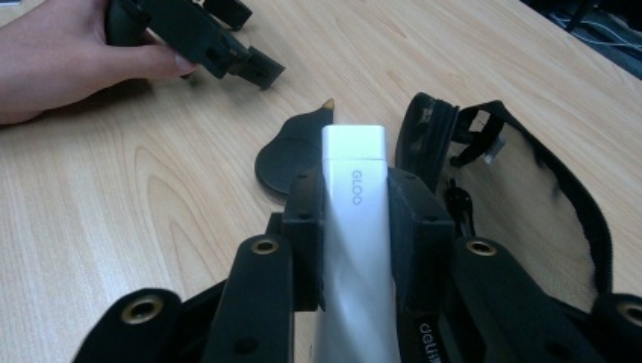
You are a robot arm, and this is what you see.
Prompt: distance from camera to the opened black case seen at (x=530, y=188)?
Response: 26 cm

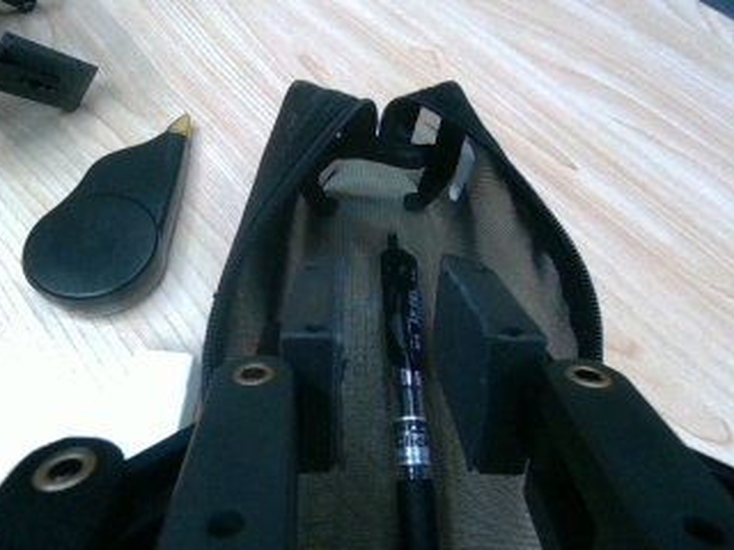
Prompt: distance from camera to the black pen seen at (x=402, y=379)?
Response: 18 cm

